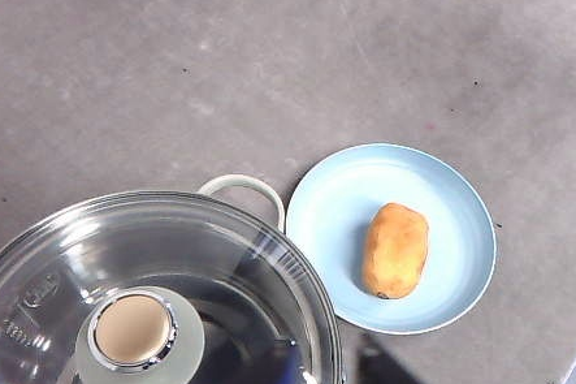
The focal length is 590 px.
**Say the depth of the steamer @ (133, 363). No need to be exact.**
31 centimeters

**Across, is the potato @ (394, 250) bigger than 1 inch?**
Yes

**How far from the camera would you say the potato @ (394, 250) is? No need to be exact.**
51 centimeters

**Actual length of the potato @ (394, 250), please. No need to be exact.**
9 centimeters

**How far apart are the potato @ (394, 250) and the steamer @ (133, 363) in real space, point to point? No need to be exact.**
26 centimeters

